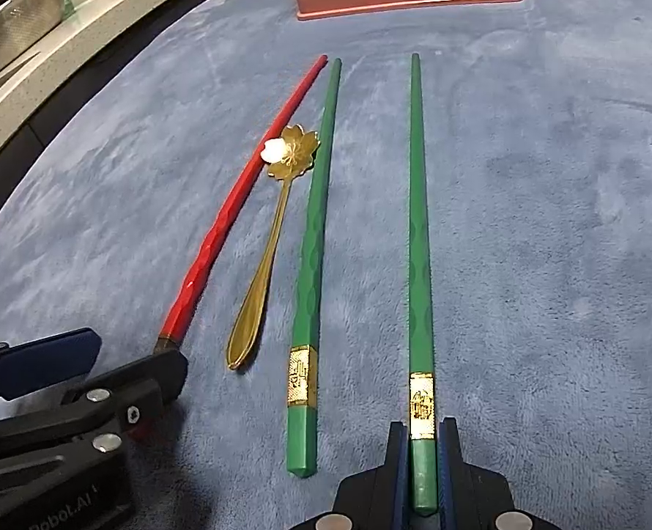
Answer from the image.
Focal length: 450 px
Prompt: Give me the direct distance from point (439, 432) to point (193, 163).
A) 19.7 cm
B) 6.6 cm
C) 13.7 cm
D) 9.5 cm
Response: A)

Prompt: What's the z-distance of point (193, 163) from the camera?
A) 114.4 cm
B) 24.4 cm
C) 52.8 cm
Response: B)

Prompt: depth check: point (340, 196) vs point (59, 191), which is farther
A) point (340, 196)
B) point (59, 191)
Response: B)

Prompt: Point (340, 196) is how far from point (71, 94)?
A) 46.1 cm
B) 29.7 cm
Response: A)

